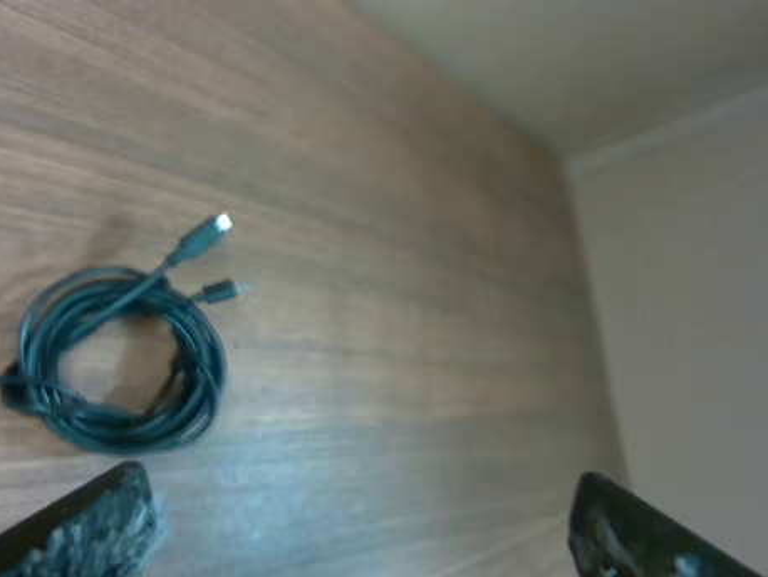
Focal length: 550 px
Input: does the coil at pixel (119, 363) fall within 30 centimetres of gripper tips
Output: yes
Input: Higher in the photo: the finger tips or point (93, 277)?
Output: point (93, 277)
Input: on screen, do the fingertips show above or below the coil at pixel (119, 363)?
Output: below
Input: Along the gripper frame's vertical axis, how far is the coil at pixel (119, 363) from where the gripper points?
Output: 7.6 centimetres down
